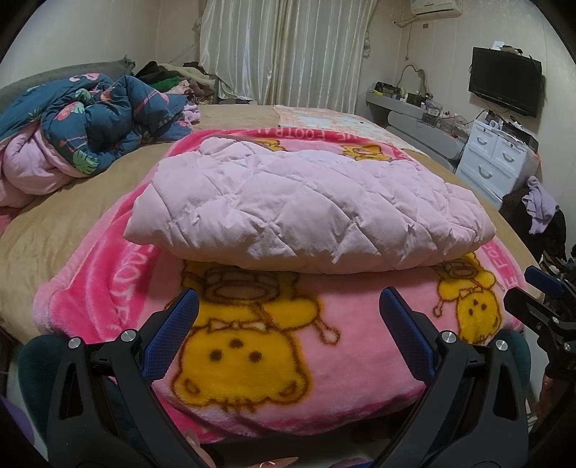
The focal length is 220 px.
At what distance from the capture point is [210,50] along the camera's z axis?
6.435 ft

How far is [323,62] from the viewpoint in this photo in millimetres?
2262

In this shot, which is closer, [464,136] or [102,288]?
[102,288]

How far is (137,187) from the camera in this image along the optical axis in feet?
1.553

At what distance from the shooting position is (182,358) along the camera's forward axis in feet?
0.628

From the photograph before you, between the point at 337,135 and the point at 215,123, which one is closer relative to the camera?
the point at 337,135

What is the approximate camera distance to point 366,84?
2.504 metres

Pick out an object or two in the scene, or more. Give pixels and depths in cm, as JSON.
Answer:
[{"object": "fuzzy pink cartoon-bear blanket", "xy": [273, 346], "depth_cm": 21.6}]

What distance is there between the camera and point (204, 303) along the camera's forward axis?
24.1cm

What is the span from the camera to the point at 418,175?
386 millimetres

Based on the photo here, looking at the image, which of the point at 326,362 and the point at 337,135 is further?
the point at 337,135

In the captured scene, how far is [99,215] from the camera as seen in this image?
37.4 centimetres

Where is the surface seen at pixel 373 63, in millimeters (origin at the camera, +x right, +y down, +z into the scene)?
(1195, -2322, 2287)

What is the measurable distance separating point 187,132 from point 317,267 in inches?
33.63

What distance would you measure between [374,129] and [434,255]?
1.266 m

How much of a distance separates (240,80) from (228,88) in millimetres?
185

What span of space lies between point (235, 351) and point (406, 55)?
3554mm

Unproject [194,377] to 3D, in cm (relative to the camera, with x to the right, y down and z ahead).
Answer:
(-9.8, 15.7, 18.1)
